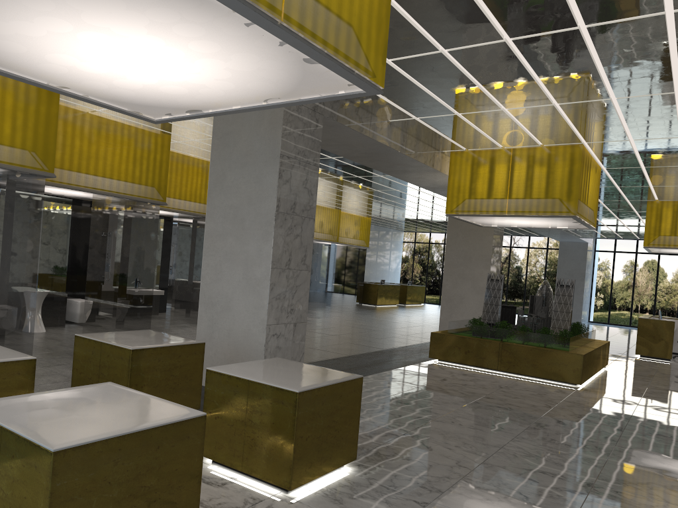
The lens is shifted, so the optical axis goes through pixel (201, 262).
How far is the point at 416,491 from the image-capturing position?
6433 mm

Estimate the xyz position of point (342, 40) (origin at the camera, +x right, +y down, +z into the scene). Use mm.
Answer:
(1160, -1824, 4625)

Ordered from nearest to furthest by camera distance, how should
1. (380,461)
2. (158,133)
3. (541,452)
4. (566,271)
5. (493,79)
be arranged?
(380,461) → (541,452) → (493,79) → (158,133) → (566,271)

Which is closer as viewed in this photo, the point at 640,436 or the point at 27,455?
the point at 27,455

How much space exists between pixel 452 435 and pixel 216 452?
172 inches

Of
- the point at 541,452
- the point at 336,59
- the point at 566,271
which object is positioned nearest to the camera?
the point at 336,59

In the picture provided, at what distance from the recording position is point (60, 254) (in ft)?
54.5

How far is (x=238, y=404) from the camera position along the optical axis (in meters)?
6.41

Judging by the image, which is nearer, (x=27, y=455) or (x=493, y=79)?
(x=27, y=455)

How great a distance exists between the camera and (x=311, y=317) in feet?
86.1

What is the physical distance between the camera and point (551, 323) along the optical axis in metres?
16.2

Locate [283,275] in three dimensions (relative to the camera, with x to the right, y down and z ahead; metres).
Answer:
(1.48, 0.23, 10.21)

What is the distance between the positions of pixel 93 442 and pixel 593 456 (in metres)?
8.02

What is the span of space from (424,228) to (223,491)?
4117cm

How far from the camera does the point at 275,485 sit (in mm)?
6175

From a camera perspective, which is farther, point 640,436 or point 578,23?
point 640,436

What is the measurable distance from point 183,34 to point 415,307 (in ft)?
131

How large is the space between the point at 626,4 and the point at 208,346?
7926 mm

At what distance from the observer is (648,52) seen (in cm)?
807

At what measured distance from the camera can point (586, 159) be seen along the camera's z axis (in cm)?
1417

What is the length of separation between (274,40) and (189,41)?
0.67m

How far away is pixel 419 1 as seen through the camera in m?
7.11

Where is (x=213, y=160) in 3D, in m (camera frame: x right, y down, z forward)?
(0.23, -1.97, 10.88)
